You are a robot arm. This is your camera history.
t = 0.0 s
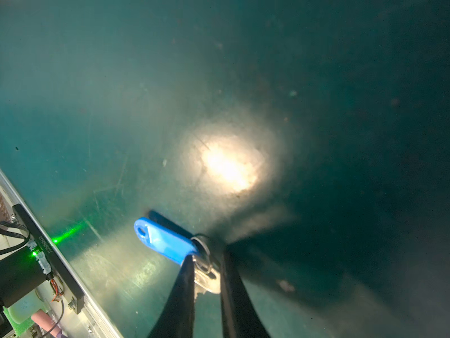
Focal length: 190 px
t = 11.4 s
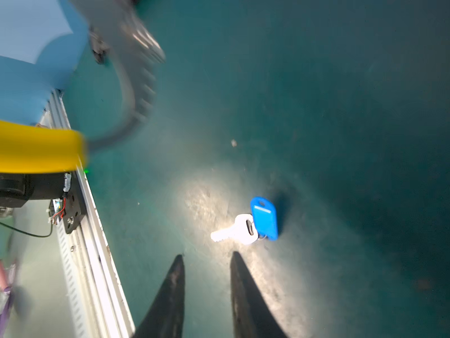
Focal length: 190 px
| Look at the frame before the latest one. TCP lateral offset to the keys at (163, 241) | Left: 2.3 cm. |
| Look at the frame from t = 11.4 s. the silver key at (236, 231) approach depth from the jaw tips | 8.0 cm. |
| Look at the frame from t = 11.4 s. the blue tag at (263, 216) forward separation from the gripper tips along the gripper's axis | 6.0 cm. |
